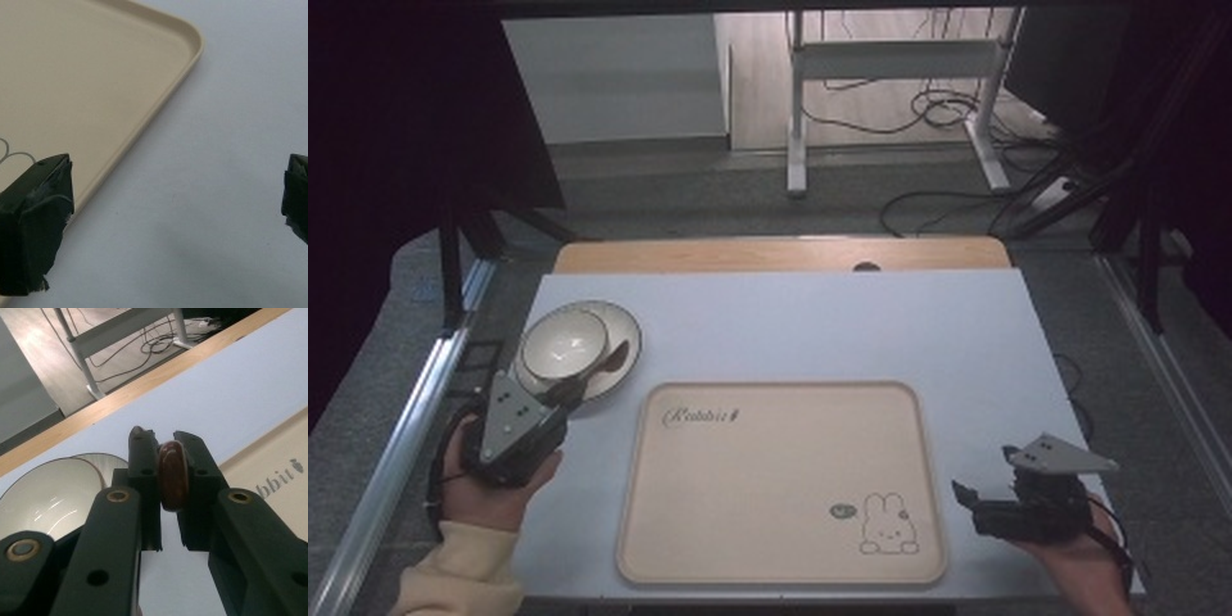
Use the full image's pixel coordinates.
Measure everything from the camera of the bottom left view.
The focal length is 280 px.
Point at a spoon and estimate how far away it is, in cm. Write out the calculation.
Pixel: (171, 475)
Endpoints: (170, 442), (174, 510)
Apparent span = √((174 - 170)² + (510 - 442)²) = 68 px
Real span ≈ 2.3 cm
Depth = focal length · real span / apparent span = 280 · 2.3 / 68 = 9.5 cm
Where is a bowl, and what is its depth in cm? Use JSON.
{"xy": [43, 501], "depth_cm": 28.6}
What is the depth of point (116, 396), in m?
0.536
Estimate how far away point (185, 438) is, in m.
0.115
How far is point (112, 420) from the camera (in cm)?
44.2
